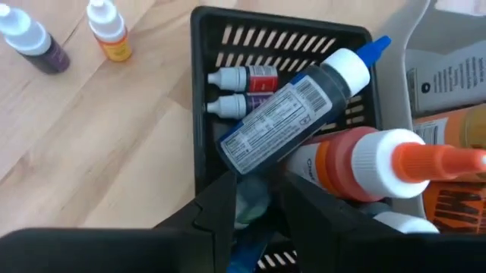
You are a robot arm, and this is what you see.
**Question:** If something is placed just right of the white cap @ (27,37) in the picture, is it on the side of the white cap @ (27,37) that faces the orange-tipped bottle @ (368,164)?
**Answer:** yes

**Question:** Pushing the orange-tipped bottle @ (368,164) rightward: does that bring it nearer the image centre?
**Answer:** no

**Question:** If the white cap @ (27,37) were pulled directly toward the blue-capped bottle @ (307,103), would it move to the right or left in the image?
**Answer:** right

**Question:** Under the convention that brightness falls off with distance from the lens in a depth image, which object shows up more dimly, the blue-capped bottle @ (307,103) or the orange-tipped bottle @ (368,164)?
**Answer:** the blue-capped bottle

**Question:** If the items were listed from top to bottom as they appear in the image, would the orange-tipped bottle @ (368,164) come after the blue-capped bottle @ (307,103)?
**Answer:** yes

